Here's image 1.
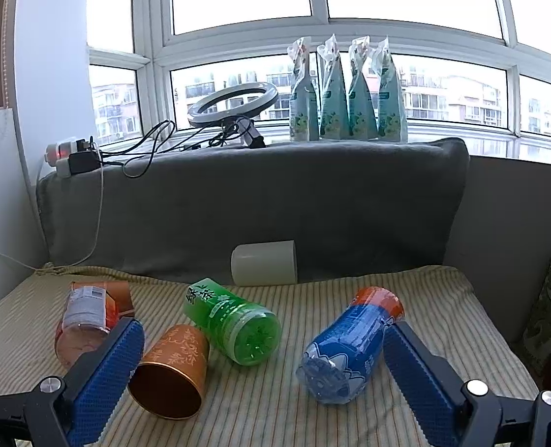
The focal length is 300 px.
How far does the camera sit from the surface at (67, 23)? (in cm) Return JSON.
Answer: {"estimate_cm": 56.1}
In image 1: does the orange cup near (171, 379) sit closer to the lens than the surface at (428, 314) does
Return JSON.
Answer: {"estimate": true}
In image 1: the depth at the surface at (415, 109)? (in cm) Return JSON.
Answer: {"estimate_cm": 110.1}
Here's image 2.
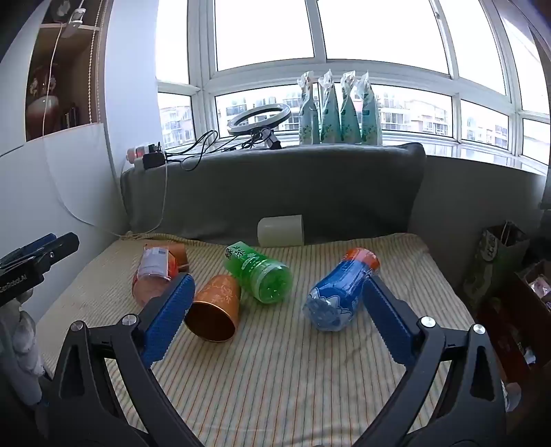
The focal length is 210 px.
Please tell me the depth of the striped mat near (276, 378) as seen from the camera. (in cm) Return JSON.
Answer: {"estimate_cm": 18.5}
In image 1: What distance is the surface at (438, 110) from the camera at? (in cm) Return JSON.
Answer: {"estimate_cm": 108.2}
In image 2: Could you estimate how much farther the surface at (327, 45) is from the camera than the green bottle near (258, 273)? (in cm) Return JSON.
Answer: {"estimate_cm": 59.2}
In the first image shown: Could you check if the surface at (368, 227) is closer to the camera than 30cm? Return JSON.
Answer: {"estimate": false}
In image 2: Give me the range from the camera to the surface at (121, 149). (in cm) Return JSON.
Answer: {"estimate_cm": 55.4}
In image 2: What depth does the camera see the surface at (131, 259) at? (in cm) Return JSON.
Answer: {"estimate_cm": 43.2}
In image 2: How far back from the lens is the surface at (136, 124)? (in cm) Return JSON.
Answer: {"estimate_cm": 60.6}
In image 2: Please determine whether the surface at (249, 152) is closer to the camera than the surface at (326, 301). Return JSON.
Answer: {"estimate": false}
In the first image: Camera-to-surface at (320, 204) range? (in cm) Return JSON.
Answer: {"estimate_cm": 45.5}
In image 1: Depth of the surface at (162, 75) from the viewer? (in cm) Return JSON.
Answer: {"estimate_cm": 111.1}
